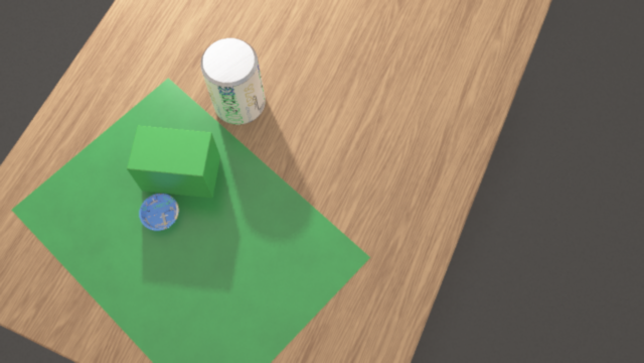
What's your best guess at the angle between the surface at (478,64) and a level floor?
0 deg
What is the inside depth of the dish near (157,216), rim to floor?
0.9 cm
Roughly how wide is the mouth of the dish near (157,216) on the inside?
4.7 cm
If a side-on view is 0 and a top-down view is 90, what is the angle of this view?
67 deg
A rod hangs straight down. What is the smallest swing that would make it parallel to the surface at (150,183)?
0 deg
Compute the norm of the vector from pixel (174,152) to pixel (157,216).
9.8 cm
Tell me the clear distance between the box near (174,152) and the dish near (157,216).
0.5 cm
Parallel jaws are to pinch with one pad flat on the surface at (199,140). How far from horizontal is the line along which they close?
90 deg
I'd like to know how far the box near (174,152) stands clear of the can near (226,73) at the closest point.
5.1 cm
